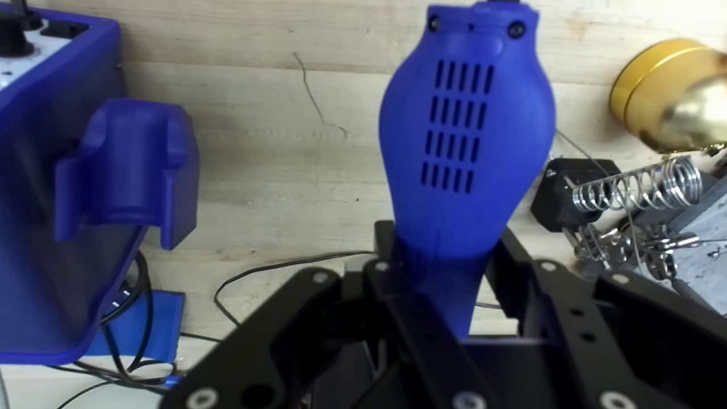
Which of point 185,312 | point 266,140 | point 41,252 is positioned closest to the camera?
point 41,252

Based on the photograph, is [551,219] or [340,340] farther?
[551,219]

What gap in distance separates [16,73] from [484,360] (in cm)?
22.1

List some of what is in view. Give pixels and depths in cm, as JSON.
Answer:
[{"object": "blue bracket", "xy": [128, 164], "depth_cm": 19.8}, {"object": "soldering pump", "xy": [468, 125], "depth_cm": 12.3}]

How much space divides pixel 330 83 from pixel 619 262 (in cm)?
27.0

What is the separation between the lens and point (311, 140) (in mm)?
308

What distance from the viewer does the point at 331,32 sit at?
0.261 metres

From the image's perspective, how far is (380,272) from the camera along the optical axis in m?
0.123

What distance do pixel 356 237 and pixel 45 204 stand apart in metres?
0.230

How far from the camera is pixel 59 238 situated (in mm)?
182

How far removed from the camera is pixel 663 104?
0.856 ft

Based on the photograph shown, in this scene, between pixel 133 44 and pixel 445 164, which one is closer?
pixel 445 164

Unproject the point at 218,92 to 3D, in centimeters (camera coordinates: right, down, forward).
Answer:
(-10.0, -7.6, 28.1)

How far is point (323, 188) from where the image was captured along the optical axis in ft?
1.105

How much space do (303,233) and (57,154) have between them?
0.645 ft

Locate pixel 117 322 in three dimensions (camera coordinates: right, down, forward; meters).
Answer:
(-0.230, 0.108, 0.386)

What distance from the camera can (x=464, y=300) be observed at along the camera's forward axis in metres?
0.157

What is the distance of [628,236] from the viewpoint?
342mm
